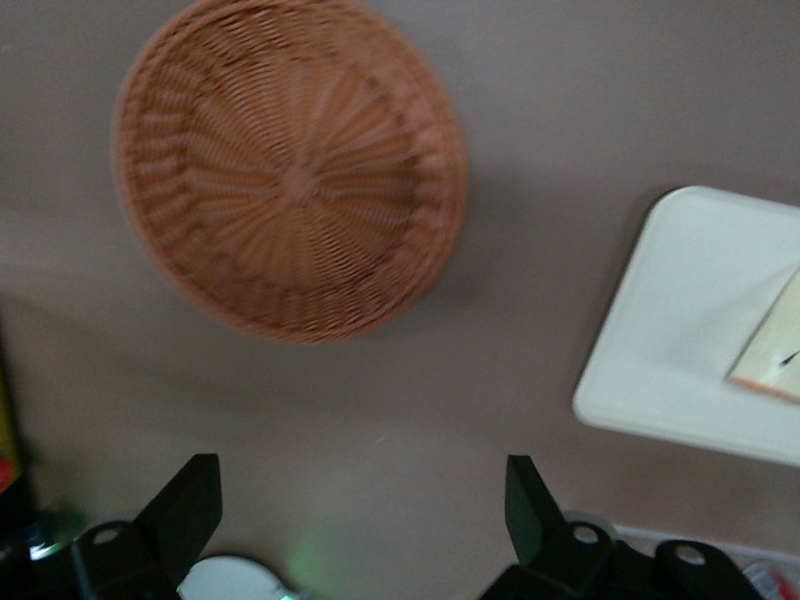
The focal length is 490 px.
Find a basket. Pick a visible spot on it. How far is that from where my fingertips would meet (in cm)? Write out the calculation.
Where the fingertips would meet: at (367, 461), depth ≈ 16.3 cm
Basket: at (290, 146), depth ≈ 43.6 cm
Forward = object depth − fingertip depth = 43.6 − 16.3 = 27.3 cm
Right of the fingertips ≈ -9.0 cm
Down from the fingertips ≈ -19.7 cm
Distance = √(forward² + right² + down²) = √(27.3² + (-9.0)² + (-19.7)²) = 34.8 cm
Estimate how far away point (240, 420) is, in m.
0.578
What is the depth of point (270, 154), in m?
0.440
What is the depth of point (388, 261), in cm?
46.7
